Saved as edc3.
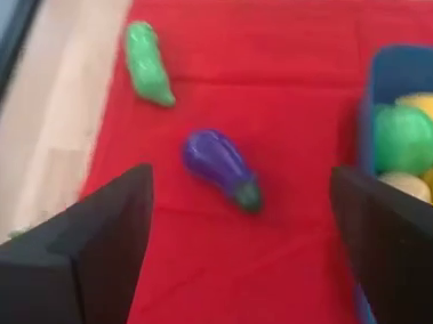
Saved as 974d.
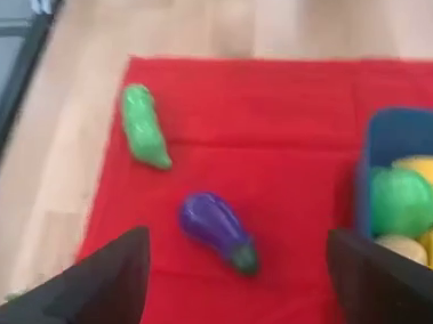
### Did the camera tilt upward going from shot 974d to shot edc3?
no

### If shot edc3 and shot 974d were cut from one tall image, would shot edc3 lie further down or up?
down

